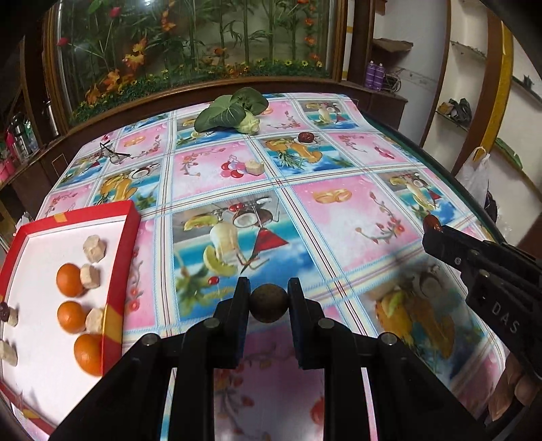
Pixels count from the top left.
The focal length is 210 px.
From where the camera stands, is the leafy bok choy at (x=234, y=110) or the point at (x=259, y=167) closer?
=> point at (x=259, y=167)
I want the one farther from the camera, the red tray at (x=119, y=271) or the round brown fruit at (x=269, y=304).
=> red tray
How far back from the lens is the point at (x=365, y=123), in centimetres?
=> 42.8
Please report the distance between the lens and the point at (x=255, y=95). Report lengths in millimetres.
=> 326
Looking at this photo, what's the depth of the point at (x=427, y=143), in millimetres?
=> 916
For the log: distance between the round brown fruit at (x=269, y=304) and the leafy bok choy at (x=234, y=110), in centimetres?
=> 32.5
